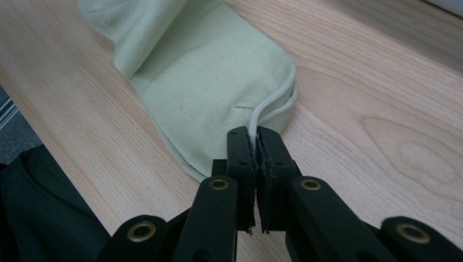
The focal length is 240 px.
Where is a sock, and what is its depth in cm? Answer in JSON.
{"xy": [208, 93], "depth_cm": 12.5}
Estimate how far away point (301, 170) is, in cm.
11.5
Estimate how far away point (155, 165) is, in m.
0.13
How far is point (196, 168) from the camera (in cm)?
11.7
